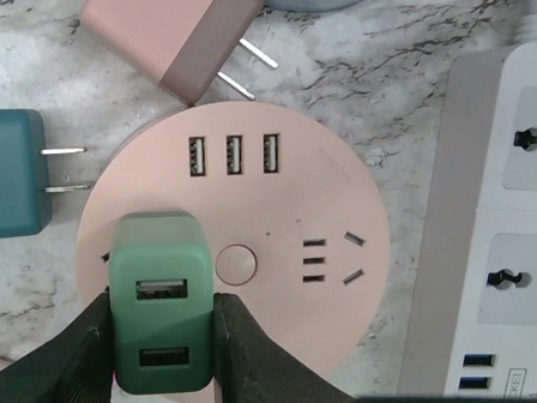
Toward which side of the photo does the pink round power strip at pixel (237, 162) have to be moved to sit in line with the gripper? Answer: left
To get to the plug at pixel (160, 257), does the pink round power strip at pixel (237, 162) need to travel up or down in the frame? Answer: down
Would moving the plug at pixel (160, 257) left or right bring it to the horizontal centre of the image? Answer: right
